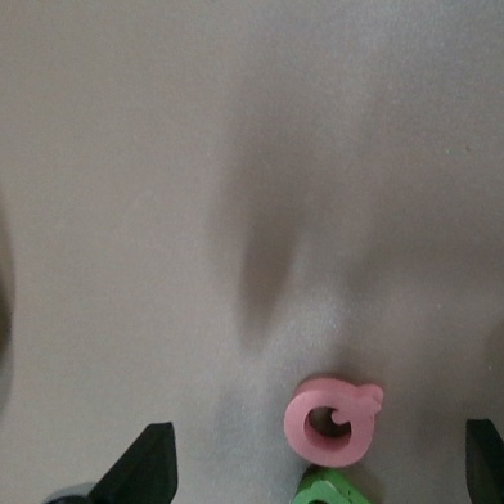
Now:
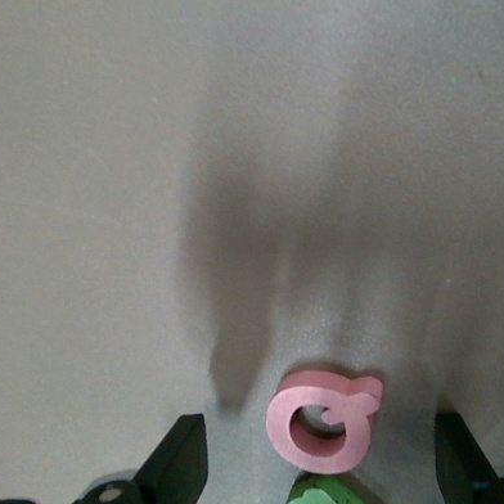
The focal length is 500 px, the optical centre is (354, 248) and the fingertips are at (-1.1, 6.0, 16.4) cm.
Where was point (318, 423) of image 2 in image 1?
[329, 422]
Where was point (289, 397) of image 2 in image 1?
[305, 400]
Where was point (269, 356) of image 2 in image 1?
[289, 364]
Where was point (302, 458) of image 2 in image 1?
[313, 453]
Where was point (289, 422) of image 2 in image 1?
[304, 421]
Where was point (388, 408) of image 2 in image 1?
[387, 411]
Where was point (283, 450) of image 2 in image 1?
[297, 446]
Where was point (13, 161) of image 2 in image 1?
[82, 197]
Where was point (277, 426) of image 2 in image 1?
[293, 424]
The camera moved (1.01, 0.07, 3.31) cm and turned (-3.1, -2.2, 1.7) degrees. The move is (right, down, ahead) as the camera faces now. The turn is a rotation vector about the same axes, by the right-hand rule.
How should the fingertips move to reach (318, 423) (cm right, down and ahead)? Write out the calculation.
In image 1: (329, 422)
Lens distortion: small
With the camera's turn undone = (329, 422) rotated by (3.1, 2.2, -1.7) degrees = (353, 392)
Disparity in x = 353 - 318 = 35 px
Pixels from centre = 353 - 354 = -1 px
Depth = (focal length * move right - pixels from centre * move ahead) / disparity = (500 * 1.01 - (-1) * 3.31) / 35 = (505 - (-3.31)) / 35 = 508.31 / 35 = 14.5 cm
Right of the camera = (x - centre x) * depth / focal length = (318 - 354) * 14.5 / 500 = -1.0 cm
Down from the camera = (y - centre y) * depth / focal length = (423 - 248) * 14.5 / 500 = 5.1 cm
Offset = (right, down, depth) - fingertips = (-1.0, 5.1, 14.5) - (-1.1, 6.0, 16.4) = (0.1, -0.9, -1.9) cm
Between the fingers? maybe
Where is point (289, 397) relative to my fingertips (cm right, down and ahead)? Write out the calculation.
In image 1: (305, 400)
Lens distortion: small
With the camera's turn undone = (305, 400) rotated by (3.1, 2.2, -1.7) degrees = (329, 372)
Disparity in x = 329 - 289 = 40 px
Pixels from centre = 329 - 354 = -25 px
Depth = (focal length * move right - pixels from centre * move ahead) / disparity = (500 * 1.01 - (-25) * 3.31) / 40 = (505 - (-82.75)) / 40 = 587.75 / 40 = 14.7 cm
Right of the camera = (x - centre x) * depth / focal length = (289 - 354) * 14.7 / 500 = -1.9 cm
Down from the camera = (y - centre y) * depth / focal length = (397 - 248) * 14.7 / 500 = 4.4 cm
Offset = (right, down, depth) - fingertips = (-1.9, 4.4, 14.7) - (-1.1, 6.0, 16.4) = (-0.8, -1.6, -1.7) cm
Between the fingers? maybe
